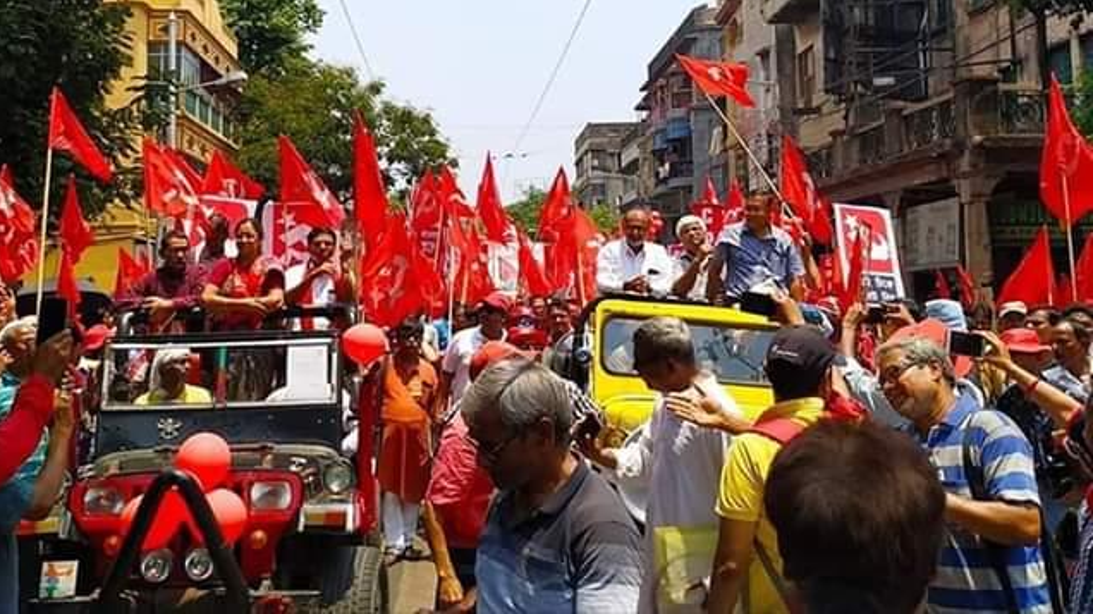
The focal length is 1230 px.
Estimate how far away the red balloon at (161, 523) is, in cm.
514.8
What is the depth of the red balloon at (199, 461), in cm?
543.0
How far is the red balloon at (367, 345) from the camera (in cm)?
680.1
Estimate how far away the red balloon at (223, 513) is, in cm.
524.2
